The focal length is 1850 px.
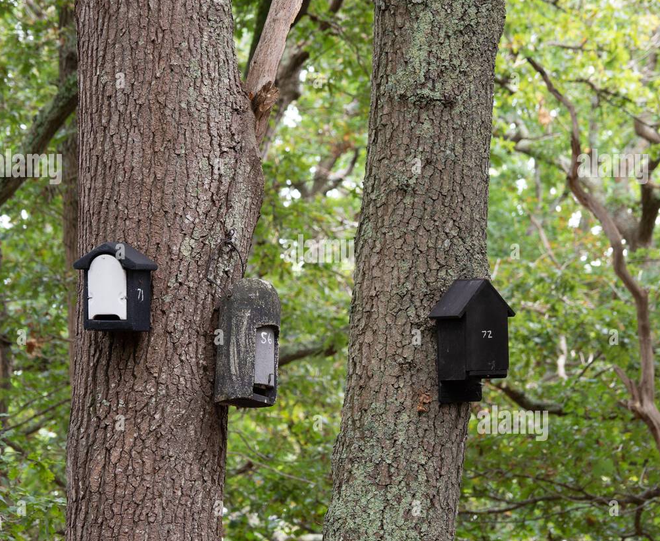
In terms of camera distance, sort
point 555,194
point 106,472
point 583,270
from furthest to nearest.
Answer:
1. point 555,194
2. point 583,270
3. point 106,472

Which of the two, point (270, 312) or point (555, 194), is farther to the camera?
point (555, 194)

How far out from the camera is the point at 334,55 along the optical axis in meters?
18.0

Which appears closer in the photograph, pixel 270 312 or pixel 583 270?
pixel 270 312

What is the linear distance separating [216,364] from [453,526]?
3.01 feet

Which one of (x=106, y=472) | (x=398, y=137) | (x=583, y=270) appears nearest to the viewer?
(x=106, y=472)

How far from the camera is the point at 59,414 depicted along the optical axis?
1737 centimetres

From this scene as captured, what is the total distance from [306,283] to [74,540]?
1450cm

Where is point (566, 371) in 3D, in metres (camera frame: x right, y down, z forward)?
(2.70, 1.16, 21.23)

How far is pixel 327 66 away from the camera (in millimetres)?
20407

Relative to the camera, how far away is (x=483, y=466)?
16.1 metres

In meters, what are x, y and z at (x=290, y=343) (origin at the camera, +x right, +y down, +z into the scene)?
(-0.41, 0.77, 19.40)

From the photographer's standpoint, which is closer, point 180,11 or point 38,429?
point 180,11

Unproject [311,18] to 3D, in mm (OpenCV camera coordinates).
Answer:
(-160, -2193, 16124)

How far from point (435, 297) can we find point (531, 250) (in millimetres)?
21005

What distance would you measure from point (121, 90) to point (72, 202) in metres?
9.33

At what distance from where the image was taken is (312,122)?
25.9 m

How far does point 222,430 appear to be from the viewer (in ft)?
18.3

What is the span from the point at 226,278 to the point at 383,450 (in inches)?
28.2

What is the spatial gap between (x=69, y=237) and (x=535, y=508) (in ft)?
16.4

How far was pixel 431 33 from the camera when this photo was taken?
6.29m

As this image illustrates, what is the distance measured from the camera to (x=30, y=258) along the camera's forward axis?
60.2 feet

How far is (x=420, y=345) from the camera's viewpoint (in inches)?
230
